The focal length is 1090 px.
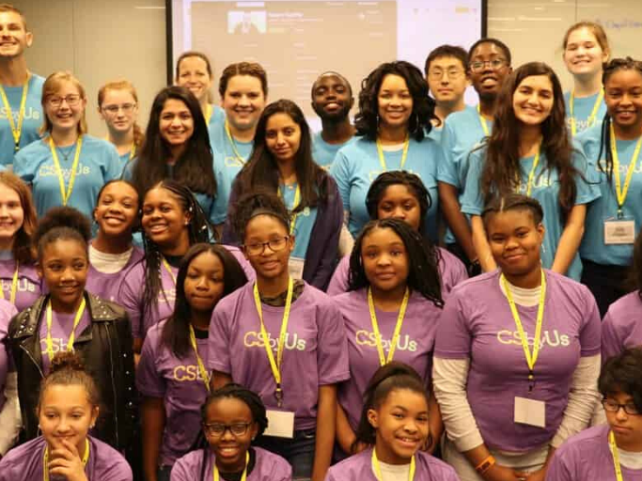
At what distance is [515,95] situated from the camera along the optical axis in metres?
4.32

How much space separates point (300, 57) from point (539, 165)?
12.0 ft

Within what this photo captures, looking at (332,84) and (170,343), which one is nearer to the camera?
(170,343)

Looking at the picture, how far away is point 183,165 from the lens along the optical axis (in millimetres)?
4644

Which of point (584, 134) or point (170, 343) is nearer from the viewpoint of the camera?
point (170, 343)

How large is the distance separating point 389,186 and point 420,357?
791 mm

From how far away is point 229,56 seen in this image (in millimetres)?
7663

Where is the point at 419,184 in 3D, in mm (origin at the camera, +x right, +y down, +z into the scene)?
(385, -219, 4264)

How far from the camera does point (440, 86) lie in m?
5.44

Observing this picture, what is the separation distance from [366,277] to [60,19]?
4.55m

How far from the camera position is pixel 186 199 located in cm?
429

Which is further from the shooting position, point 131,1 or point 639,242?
point 131,1

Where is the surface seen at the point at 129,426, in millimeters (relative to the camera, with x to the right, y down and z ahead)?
(-663, 642, 3751)

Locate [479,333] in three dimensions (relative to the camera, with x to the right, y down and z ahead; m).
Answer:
(0.52, 0.30, 3.58)

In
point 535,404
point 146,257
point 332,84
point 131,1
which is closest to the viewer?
point 535,404

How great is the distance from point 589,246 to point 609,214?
15cm

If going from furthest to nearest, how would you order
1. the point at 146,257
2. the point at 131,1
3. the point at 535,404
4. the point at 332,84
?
the point at 131,1
the point at 332,84
the point at 146,257
the point at 535,404

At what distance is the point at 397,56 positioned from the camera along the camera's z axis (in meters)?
7.72

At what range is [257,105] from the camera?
5.20 metres

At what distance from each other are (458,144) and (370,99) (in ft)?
1.44

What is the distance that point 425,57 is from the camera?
7.66 meters

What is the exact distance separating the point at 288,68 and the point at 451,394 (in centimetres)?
451

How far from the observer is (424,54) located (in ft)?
25.2
